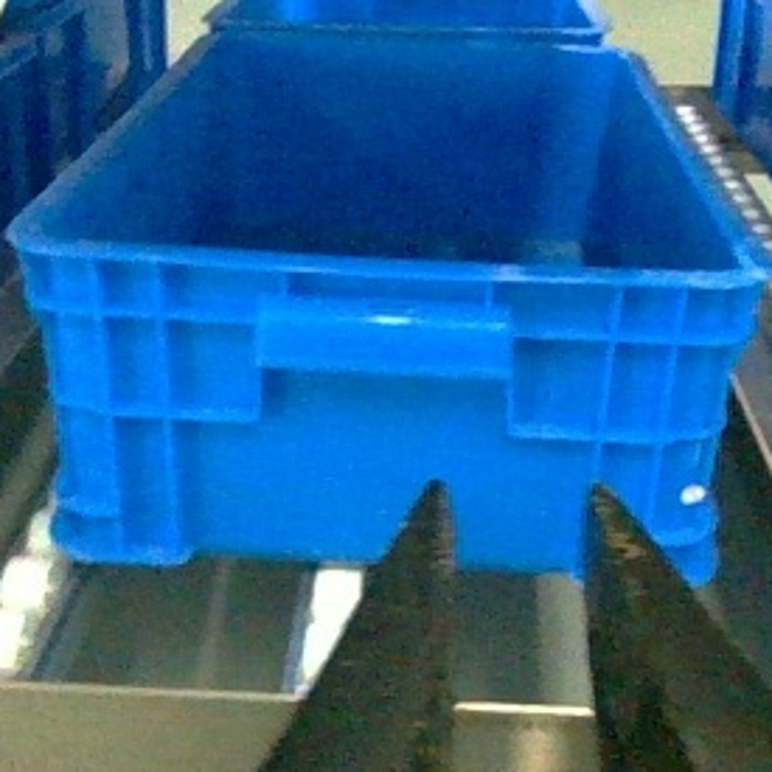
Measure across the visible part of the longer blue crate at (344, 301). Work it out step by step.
Real size ≈ 30.2 cm
Edge pixels: (30, 292), (754, 314)
Size in the image = sqrt((754 - 30)^2 + (314 - 292)^2) = 724 px
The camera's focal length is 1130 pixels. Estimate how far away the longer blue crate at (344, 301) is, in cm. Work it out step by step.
Depth = focal length * real size / size in the image = 1130 * 30.2 / 724 = 47.1 cm
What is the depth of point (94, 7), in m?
1.012
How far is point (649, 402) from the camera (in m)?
0.484
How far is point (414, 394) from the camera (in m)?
0.487
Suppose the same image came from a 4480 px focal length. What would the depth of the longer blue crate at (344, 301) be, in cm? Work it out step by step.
Depth = focal length * real size / size in the image = 4480 * 30.2 / 724 = 186.9 cm
